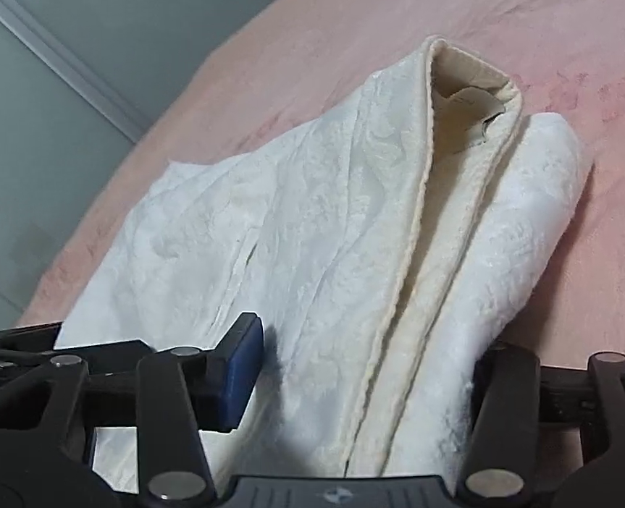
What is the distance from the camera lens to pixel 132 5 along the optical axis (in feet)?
3.853

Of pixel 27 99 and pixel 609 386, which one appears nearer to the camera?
pixel 609 386

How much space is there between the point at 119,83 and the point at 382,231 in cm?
119.5

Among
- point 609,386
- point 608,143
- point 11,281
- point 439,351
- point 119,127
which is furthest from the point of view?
point 119,127

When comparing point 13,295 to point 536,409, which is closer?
point 536,409

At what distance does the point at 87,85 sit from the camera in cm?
107.9

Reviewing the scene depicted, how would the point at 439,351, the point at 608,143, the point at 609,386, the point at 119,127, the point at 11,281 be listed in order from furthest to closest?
1. the point at 119,127
2. the point at 11,281
3. the point at 608,143
4. the point at 439,351
5. the point at 609,386

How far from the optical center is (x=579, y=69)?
164 millimetres

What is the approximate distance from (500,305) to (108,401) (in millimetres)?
75

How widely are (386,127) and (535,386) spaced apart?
0.237ft

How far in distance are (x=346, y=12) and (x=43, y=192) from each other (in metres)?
0.813

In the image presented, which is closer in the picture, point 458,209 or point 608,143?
point 458,209

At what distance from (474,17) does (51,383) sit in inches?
10.16

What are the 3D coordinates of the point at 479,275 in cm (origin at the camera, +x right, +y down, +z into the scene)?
(3.3, 0.4, 10.2)

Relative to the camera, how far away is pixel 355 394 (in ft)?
0.340

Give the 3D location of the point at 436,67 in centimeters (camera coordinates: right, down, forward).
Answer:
(2.9, -4.4, 12.0)

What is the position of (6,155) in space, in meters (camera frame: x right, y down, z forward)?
(-0.626, -0.187, 0.957)

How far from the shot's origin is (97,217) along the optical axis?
0.585 metres

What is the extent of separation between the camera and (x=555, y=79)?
172mm

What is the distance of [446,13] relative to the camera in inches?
11.21

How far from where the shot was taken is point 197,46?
128.1 centimetres

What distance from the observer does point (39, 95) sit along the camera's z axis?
100.7cm

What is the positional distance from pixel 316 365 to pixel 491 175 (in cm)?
5.6
